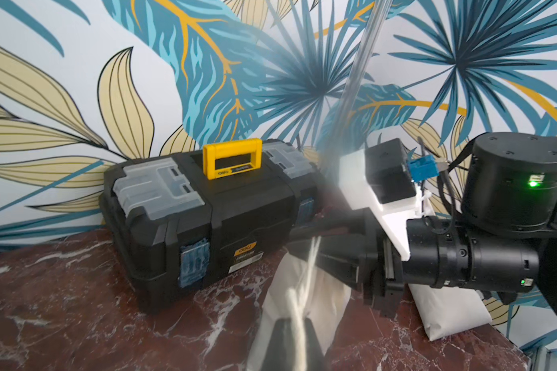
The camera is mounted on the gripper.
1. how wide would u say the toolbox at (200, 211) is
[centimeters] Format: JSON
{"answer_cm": 23.8}
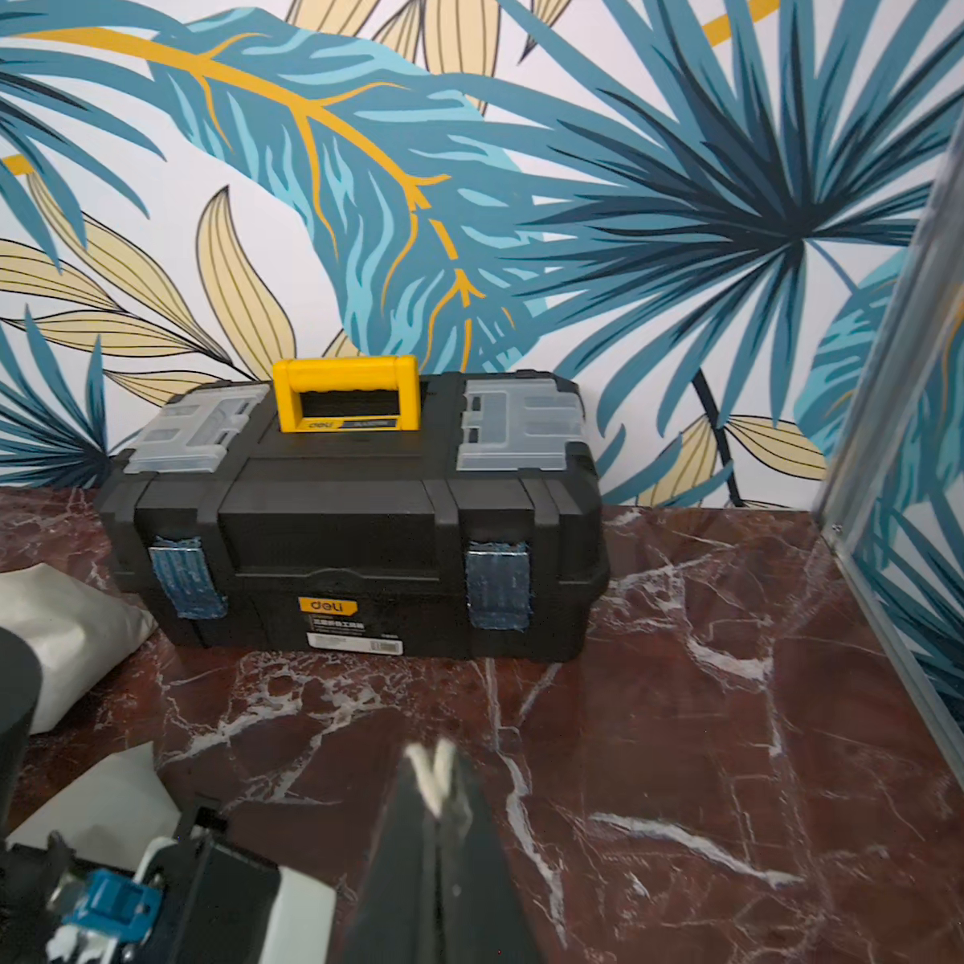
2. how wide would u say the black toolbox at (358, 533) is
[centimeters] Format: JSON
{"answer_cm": 24.0}
